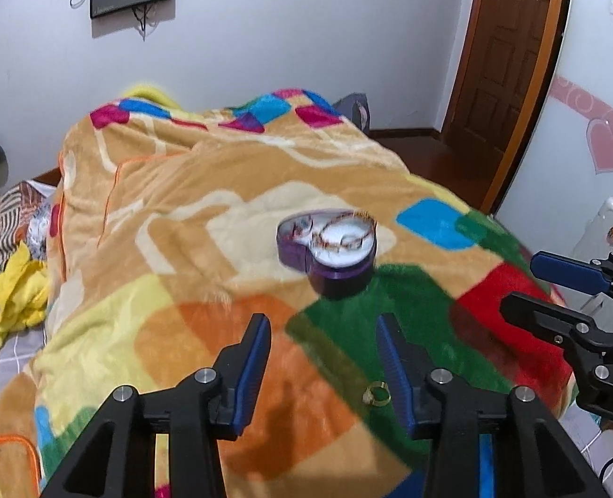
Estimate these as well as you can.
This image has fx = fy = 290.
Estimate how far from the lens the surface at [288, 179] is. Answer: ~38.0 centimeters
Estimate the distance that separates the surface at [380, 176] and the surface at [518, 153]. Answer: ~97.2 centimeters
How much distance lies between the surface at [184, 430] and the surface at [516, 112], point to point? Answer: ~204.8 centimeters
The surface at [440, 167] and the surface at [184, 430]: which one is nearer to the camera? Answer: The surface at [184, 430]
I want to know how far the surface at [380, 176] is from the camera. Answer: ~41.6 centimeters
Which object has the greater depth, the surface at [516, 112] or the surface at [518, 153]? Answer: The surface at [516, 112]
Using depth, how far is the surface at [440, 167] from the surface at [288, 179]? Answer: ~169.5 centimeters
